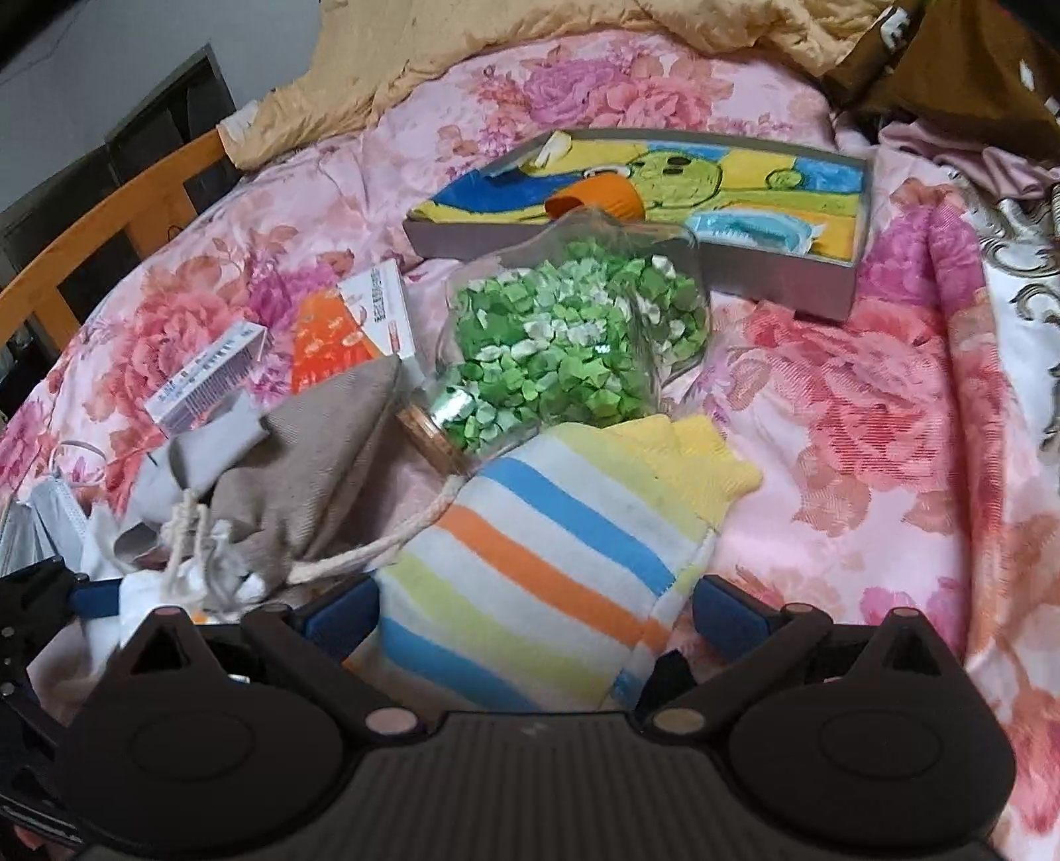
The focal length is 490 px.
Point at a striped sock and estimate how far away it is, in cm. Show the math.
Position in the image: (549, 556)
Endpoints: (453, 501), (672, 627)
Span in the image = √((672 − 453)² + (627 − 501)²) = 253 px
Real span ≈ 8.9 cm
Distance from the camera = focal length × real span ÷ span in the image = 490 × 8.9 ÷ 253 = 17.2 cm
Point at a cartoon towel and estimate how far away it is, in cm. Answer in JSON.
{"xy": [662, 193], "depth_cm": 38.6}
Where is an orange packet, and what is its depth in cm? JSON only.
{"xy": [330, 345], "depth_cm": 27.2}
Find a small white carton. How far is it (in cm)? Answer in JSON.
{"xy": [205, 377], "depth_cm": 30.0}
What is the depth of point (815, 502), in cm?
17.9
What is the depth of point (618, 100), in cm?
46.9
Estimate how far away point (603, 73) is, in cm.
47.7
